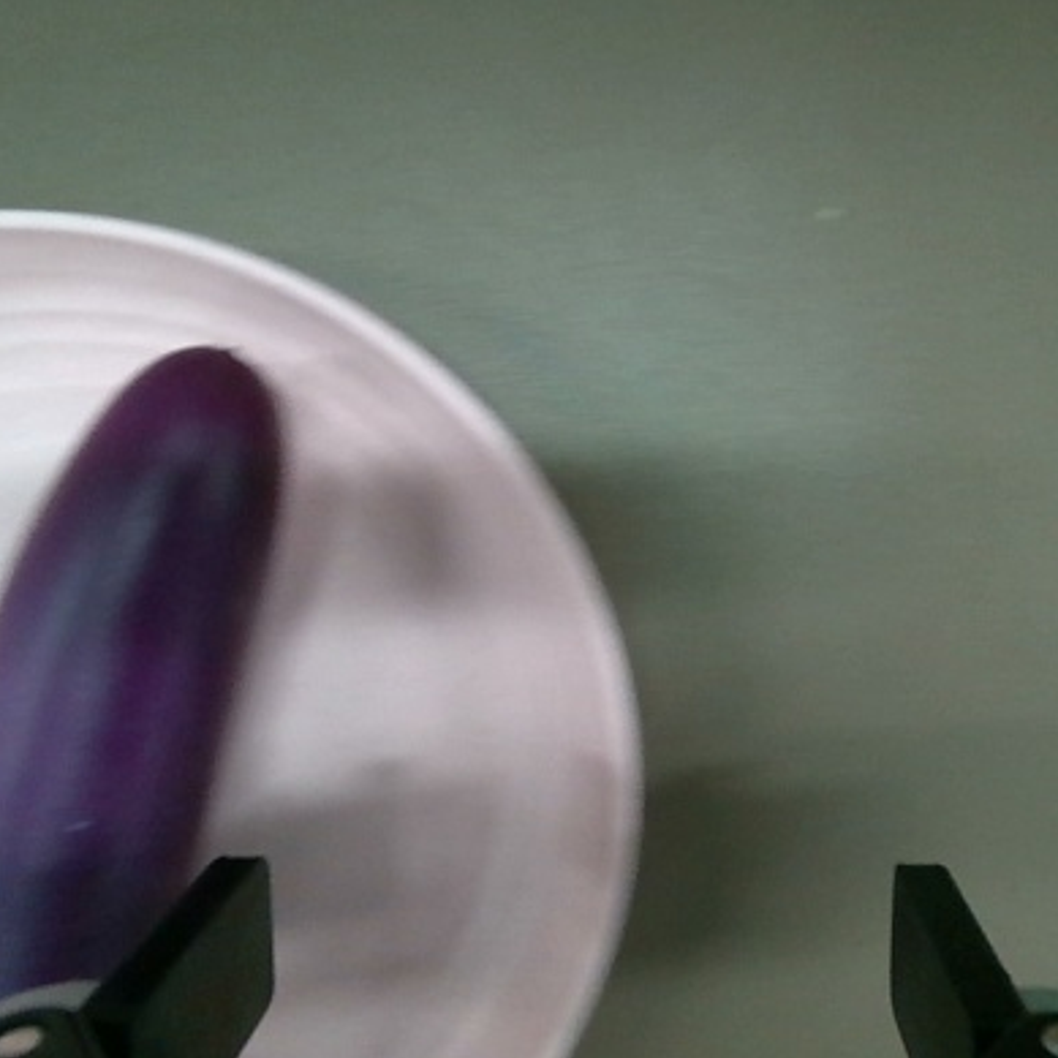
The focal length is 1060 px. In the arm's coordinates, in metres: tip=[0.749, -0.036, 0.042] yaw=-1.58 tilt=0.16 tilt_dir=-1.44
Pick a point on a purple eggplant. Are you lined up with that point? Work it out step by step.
Purple eggplant: pixel (80, 779)
Going straight down, the gripper lands at: (573, 821)
Gap right in the picture ≈ -0.073 m
Gap up in the picture ≈ 0.022 m
Picture right, in the arm's axes = (cos(yaw), sin(yaw)) = (cos(-1.58), sin(-1.58)) = (-0.009, -1.000)
Picture up, in the arm's axes = (-sin(yaw), cos(yaw)) = (1.000, -0.009)
Move = gap right × picture right + gap up × picture up = -0.073 × (-0.009, -1.000) + 0.022 × (1.000, -0.009) = (0.023, 0.073) m
Goal = tip + move = (0.749, -0.036) + (0.023, 0.073) = (0.772, 0.037) m
Distance to move = √(0.023² + 0.073²) = 0.077 m
Lined up (within 0.02 m)? 0.077 ≥ 0.02, so no
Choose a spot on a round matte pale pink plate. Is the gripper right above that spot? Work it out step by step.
Round matte pale pink plate: pixel (431, 773)
Going straight down, the gripper lands at: (573, 821)
Gap right in the picture ≈ -0.026 m
Gap up in the picture ≈ 0.007 m
Picture right, in the arm's axes = (cos(yaw), sin(yaw)) = (cos(-1.58), sin(-1.58)) = (-0.009, -1.000)
Picture up, in the arm's axes = (-sin(yaw), cos(yaw)) = (1.000, -0.009)
Move = gap right × picture right + gap up × picture up = -0.026 × (-0.009, -1.000) + 0.007 × (1.000, -0.009) = (0.007, 0.026) m
Goal = tip + move = (0.749, -0.036) + (0.007, 0.026) = (0.756, -0.010) m
Distance to move = √(0.007² + 0.026²) = 0.027 m
Lined up (within 0.02 m)? 0.027 ≥ 0.02, so no
